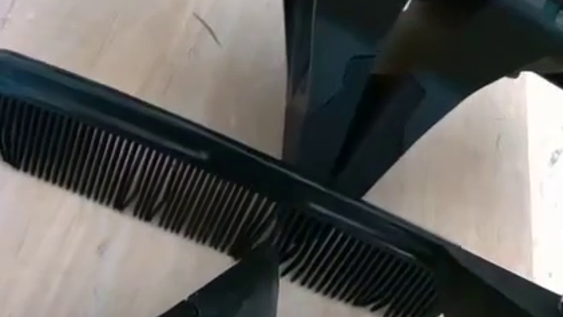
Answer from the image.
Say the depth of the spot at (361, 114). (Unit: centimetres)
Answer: 10.8 centimeters
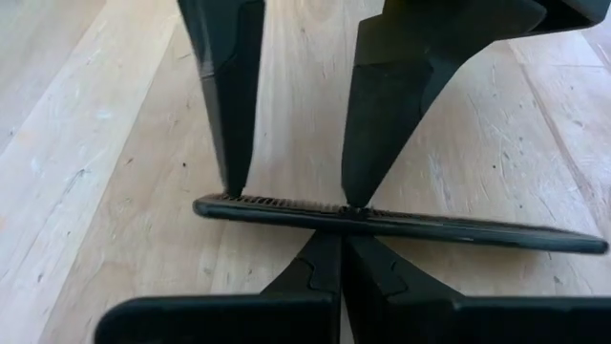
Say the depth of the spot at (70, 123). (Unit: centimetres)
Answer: 14.1 centimeters
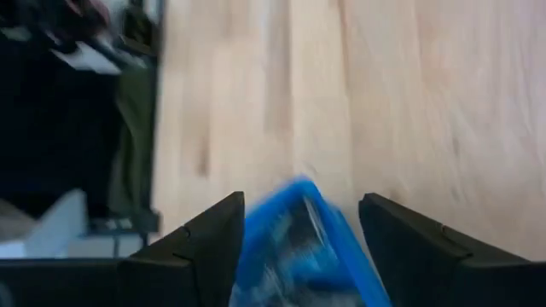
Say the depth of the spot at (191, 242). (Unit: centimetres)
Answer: 6.6 centimeters
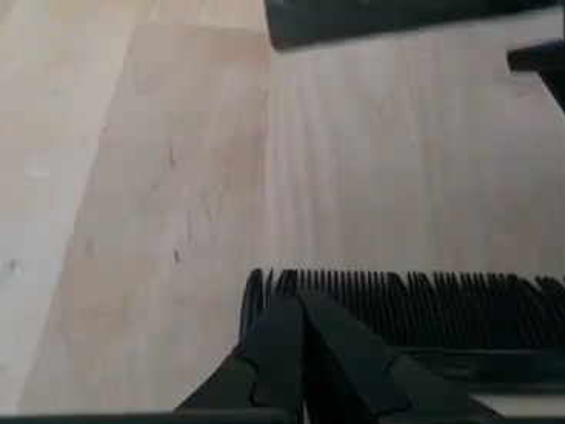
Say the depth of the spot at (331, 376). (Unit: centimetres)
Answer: 7.8 centimeters
